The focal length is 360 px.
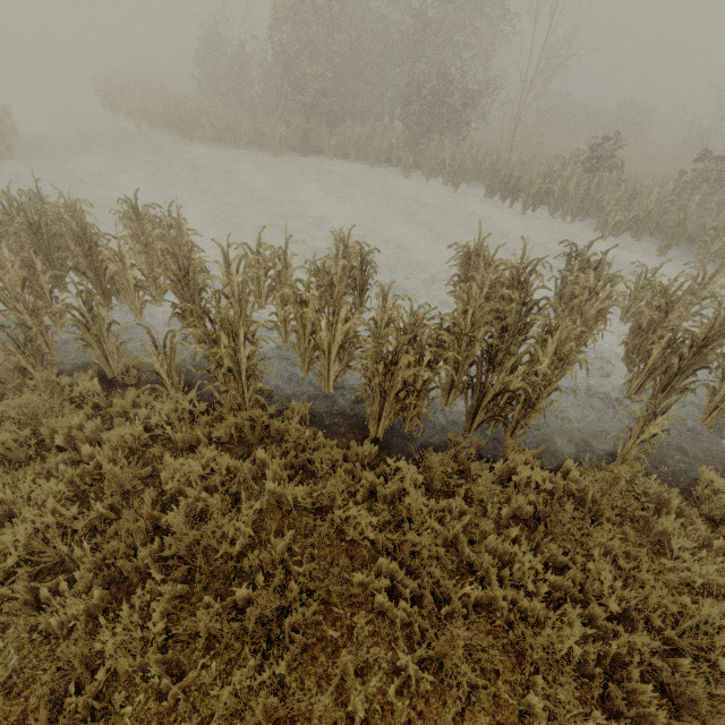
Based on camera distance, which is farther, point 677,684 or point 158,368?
point 158,368

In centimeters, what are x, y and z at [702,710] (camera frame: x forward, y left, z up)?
(304, -286, -292)

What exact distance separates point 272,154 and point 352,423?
62.7 ft

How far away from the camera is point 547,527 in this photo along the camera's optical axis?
4.29 meters

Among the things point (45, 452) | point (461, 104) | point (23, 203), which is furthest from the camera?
point (461, 104)

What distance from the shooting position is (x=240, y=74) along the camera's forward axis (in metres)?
25.2

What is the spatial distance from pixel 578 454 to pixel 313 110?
921 inches

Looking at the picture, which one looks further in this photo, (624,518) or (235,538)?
(624,518)

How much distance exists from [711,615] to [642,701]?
44.3 inches

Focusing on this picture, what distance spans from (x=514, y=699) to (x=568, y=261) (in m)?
8.07

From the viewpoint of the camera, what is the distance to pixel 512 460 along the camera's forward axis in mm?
4941

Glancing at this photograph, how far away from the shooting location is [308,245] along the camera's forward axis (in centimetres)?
1116

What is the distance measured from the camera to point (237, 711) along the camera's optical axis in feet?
10.0

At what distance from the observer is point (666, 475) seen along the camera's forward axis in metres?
5.31

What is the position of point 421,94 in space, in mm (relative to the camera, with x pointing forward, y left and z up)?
(18812, -3086, 13904)

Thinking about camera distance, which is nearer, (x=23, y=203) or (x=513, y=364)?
(x=513, y=364)

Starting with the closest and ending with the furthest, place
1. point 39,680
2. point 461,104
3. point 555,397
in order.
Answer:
point 39,680 < point 555,397 < point 461,104

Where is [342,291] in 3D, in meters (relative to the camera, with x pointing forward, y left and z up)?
(7.84, 0.43, 1.53)

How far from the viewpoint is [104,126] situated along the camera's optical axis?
2270cm

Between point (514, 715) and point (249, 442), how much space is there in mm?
4041

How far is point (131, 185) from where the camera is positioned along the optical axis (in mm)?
14266

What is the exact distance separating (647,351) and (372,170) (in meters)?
16.9
